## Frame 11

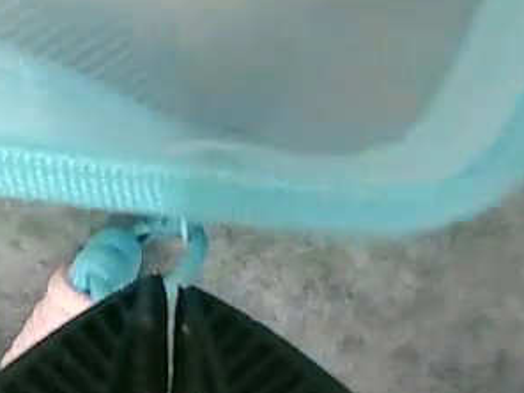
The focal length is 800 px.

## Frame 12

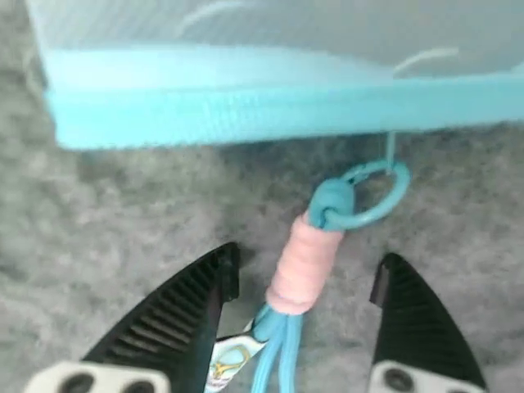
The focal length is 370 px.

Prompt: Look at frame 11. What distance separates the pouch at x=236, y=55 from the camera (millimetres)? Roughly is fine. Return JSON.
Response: {"estimate_mm": 138}

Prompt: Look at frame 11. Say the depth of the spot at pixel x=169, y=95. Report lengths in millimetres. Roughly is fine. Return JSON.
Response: {"estimate_mm": 142}

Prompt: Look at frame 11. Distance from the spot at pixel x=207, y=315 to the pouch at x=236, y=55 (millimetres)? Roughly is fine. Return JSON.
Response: {"estimate_mm": 45}

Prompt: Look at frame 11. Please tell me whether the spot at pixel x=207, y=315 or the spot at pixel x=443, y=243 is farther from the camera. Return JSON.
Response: {"estimate": "spot at pixel x=443, y=243"}

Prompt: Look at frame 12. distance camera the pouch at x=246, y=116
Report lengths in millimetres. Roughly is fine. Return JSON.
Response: {"estimate_mm": 94}

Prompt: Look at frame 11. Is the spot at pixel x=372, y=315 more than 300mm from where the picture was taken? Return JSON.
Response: {"estimate": false}

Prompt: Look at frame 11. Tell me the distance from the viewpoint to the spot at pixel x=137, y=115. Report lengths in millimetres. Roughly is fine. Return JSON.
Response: {"estimate_mm": 144}

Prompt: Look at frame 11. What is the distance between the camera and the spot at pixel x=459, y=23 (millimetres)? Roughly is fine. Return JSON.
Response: {"estimate_mm": 135}

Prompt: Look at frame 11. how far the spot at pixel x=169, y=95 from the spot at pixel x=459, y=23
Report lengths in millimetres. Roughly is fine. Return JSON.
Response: {"estimate_mm": 51}

